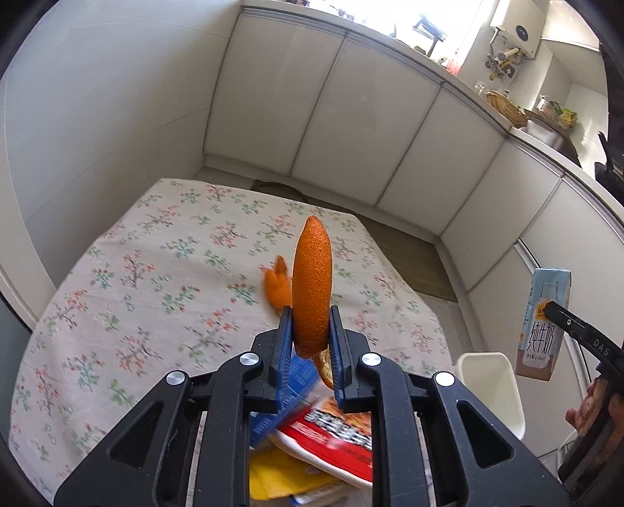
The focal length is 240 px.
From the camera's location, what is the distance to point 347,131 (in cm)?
82.4

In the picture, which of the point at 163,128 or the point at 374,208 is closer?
the point at 163,128

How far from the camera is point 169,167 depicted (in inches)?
26.26

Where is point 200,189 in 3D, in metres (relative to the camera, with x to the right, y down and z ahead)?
(-0.210, -0.124, 0.408)

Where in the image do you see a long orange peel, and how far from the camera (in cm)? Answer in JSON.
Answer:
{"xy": [312, 285], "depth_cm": 10.2}

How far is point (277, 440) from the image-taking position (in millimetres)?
150

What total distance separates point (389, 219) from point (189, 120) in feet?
3.125

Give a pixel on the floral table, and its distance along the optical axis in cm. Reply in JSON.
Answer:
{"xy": [156, 273], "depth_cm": 26.7}

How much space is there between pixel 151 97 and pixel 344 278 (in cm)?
62.3

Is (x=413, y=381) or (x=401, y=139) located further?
(x=401, y=139)

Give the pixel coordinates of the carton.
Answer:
(540,318)

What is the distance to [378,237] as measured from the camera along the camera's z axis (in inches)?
40.53

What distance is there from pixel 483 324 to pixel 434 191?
61.0 centimetres

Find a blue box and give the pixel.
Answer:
(289, 394)

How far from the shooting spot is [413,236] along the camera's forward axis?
1.158m

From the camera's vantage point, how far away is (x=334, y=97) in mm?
735

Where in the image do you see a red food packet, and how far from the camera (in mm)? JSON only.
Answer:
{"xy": [335, 429], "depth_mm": 156}

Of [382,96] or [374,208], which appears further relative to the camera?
[374,208]

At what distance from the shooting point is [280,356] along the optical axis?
0.256ft

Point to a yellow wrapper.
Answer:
(285,476)

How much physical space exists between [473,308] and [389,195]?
0.603 meters

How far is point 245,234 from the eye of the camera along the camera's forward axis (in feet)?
1.201

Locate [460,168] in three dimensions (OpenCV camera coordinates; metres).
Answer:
(0.658, -0.383, 0.867)
